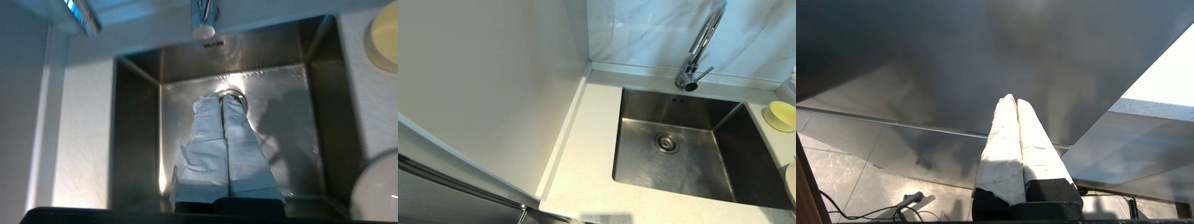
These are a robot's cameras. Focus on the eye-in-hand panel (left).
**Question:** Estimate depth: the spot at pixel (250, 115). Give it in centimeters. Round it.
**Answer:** 61 cm

